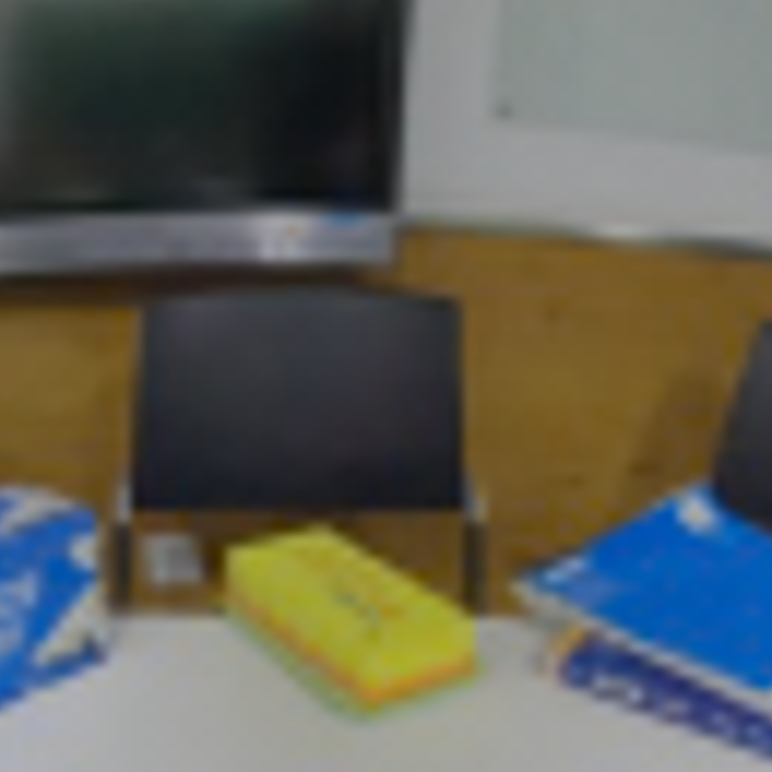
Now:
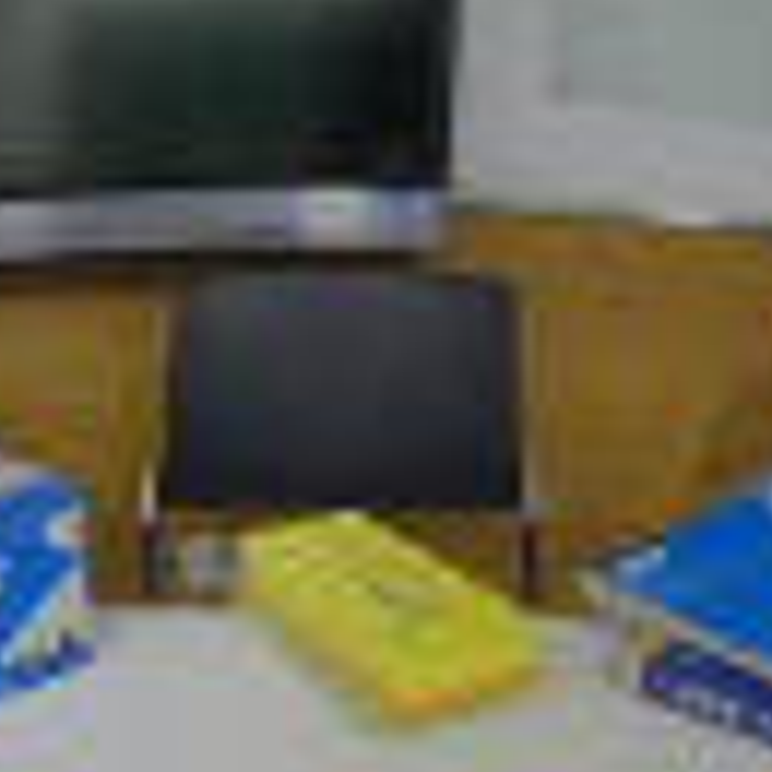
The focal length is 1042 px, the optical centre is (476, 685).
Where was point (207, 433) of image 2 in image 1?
[176, 445]
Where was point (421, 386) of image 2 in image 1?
[372, 397]
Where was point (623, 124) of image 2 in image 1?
[562, 146]
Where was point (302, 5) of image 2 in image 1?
[262, 37]
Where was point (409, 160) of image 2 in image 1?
[359, 181]
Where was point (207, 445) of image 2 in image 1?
[176, 456]
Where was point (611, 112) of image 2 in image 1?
[551, 135]
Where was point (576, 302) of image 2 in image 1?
[516, 314]
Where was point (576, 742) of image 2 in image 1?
[509, 722]
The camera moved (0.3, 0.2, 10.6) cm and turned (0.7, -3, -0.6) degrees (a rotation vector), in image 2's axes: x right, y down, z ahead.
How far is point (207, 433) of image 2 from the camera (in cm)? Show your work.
In image 1: (176, 445)
Lens distortion: too large to triangulate
Depth by eye ≈ 121.1 cm
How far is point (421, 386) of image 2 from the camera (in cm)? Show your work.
In image 1: (372, 397)
Lens distortion: too large to triangulate
Depth by eye ≈ 122.0 cm
